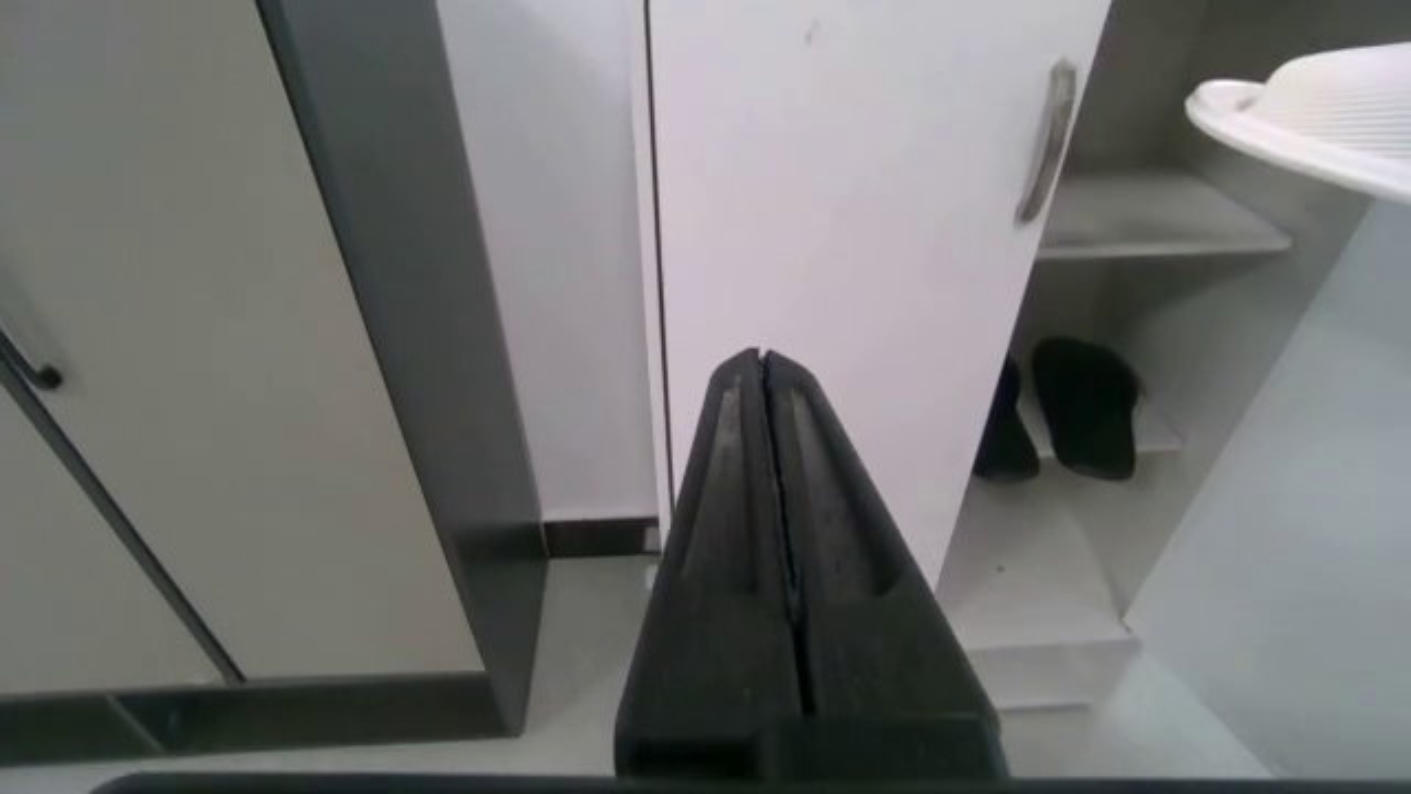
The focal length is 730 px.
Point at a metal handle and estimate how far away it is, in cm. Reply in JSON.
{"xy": [1061, 102], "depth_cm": 38.9}
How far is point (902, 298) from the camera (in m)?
0.466
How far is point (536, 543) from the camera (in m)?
0.920
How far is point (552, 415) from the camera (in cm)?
84.5
